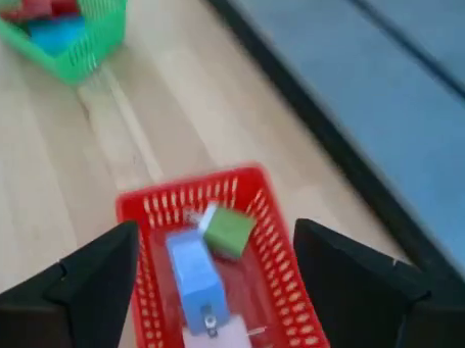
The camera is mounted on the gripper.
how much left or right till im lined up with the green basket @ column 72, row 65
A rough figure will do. left: 13 cm
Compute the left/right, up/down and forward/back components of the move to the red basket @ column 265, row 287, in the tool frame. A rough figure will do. right: 5 cm, down: 12 cm, forward: 12 cm
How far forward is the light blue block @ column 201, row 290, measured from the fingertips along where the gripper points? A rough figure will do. 7 cm
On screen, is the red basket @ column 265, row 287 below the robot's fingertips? yes
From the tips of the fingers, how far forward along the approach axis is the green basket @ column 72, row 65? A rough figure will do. 26 cm
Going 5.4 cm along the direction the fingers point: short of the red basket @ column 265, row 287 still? yes
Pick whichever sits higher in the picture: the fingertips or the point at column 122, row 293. the fingertips
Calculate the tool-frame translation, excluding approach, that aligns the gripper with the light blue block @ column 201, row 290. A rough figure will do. left: 0 cm, down: 8 cm
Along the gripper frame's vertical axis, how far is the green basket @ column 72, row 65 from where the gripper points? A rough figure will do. up: 4 cm
